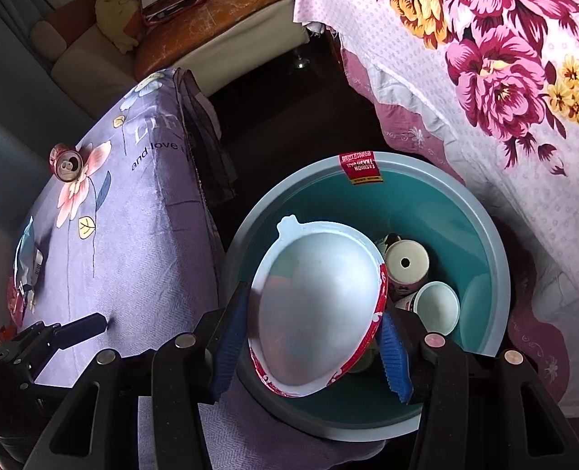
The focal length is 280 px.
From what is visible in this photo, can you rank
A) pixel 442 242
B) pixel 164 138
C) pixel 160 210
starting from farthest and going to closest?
1. pixel 164 138
2. pixel 442 242
3. pixel 160 210

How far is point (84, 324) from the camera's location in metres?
0.182

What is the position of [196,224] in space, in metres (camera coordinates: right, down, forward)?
(-0.082, -0.009, 0.236)

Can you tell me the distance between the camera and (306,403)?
196 millimetres

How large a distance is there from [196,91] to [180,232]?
0.429m

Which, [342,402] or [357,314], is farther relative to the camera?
[342,402]

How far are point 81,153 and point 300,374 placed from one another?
1.713ft

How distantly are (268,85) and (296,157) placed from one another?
0.437 m

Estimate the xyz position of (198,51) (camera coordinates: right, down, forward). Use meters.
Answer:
(-0.324, -0.616, 0.765)

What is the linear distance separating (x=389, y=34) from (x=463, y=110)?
153 millimetres

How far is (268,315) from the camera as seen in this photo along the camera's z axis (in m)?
0.111

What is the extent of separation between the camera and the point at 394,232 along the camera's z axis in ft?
1.026

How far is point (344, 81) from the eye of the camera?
921mm

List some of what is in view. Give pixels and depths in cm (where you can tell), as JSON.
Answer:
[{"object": "small can", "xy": [405, 263], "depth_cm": 29.8}, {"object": "teal trash bin", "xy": [492, 243], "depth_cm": 16.3}, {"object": "wrapper", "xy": [24, 270]}, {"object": "paper cup", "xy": [435, 307], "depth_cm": 25.1}, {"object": "foil-lined instant-noodle bowl", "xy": [314, 307], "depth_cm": 11.3}]

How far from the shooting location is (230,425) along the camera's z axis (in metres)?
0.139

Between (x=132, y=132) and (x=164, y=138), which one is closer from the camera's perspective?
(x=164, y=138)

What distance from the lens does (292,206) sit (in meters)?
0.264

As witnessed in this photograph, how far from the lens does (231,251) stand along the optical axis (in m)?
0.247
